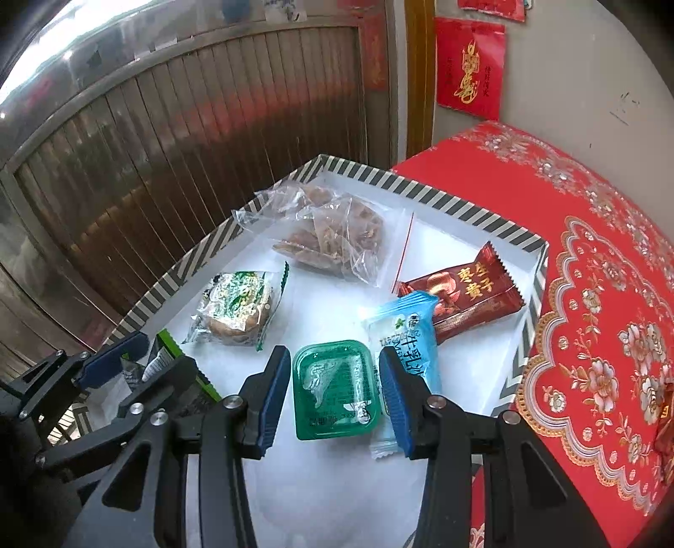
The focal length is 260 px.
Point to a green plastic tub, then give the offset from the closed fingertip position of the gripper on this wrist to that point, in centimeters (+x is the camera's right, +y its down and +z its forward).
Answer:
(334, 389), offset (-0.1, 1.7, -0.4)

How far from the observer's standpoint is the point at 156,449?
0.05 meters

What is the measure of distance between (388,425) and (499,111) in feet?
2.15

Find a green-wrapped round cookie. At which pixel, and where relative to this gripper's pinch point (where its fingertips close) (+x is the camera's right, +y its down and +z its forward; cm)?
[236, 307], offset (-6.3, -2.2, 2.8)

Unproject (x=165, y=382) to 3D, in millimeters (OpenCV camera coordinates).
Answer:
(-83, 48, 101)

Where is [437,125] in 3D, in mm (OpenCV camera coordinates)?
(278, -430, 566)

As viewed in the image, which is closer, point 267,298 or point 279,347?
point 279,347

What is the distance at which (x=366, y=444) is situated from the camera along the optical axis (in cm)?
12.1

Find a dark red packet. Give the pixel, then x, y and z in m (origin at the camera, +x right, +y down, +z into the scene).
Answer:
(463, 290), at (0.078, 0.004, 0.143)

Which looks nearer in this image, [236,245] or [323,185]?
[236,245]

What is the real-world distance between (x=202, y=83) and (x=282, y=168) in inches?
8.53

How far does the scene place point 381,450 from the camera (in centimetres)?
11.5

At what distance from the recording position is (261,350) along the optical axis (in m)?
0.16

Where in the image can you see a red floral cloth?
(590, 295)

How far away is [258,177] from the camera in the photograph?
399 millimetres

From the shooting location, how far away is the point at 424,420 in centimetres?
6.8

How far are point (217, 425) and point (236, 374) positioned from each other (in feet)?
0.31

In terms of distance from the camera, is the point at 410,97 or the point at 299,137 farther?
the point at 410,97

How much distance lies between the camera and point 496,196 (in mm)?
242

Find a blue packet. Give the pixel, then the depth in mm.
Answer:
(404,324), 133 mm

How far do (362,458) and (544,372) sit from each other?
0.13 m

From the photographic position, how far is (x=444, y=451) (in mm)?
52
